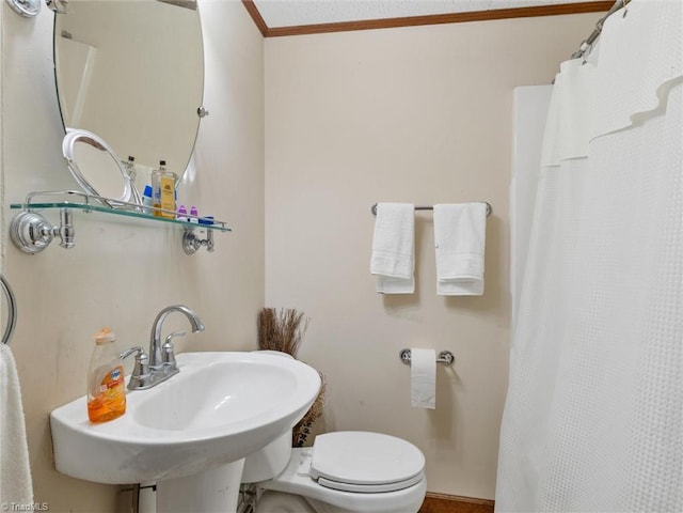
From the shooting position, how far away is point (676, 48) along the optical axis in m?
0.74

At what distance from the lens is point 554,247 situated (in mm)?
1220

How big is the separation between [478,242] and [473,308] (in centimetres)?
32

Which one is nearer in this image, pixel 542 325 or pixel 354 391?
pixel 542 325

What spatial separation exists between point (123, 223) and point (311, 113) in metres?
1.15

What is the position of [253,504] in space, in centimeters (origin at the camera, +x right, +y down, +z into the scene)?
(-34, 97, 135)

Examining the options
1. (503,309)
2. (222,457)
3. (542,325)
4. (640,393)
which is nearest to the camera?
(222,457)

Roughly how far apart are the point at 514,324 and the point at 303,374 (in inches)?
42.3

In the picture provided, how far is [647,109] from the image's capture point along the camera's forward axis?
31.6 inches

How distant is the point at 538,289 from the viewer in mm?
1300

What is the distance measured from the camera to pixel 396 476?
46.5 inches

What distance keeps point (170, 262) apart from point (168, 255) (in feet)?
0.07

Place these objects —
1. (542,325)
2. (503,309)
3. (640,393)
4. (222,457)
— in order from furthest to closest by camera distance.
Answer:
1. (503,309)
2. (542,325)
3. (640,393)
4. (222,457)

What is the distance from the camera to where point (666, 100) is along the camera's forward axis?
78 centimetres

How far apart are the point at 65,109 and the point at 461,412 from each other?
179 cm

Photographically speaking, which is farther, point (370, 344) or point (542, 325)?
point (370, 344)

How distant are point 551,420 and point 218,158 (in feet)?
4.66

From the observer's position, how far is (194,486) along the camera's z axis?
0.81 m

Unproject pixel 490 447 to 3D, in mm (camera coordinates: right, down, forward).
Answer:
(694, 889, 1615)

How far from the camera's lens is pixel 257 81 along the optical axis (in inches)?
66.0

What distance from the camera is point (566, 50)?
155 centimetres

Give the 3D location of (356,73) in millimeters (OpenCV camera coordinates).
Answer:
(75, -893, 1689)
